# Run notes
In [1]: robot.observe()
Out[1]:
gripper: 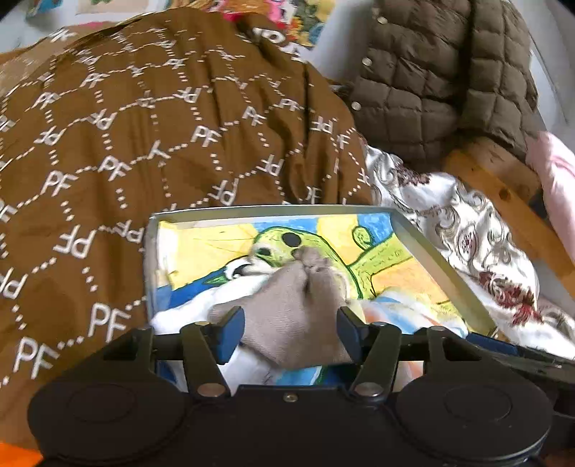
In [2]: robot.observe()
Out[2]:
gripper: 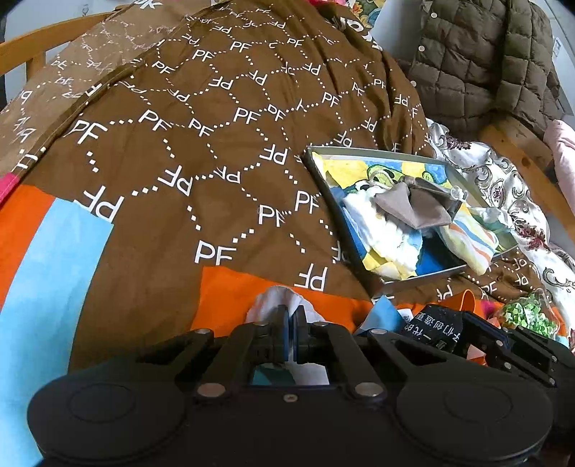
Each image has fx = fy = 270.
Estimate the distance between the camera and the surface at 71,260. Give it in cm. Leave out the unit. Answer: 11.7
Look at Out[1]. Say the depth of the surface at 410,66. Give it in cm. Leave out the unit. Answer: 49.1
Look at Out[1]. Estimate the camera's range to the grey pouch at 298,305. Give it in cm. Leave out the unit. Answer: 20.6
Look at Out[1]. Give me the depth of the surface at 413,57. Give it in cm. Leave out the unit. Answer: 47.3
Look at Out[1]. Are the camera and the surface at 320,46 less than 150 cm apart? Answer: yes
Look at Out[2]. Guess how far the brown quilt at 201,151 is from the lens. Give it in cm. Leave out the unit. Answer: 26.5
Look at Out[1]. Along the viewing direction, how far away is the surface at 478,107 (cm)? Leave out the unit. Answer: 39.1
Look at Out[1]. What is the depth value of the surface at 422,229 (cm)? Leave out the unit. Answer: 44.2
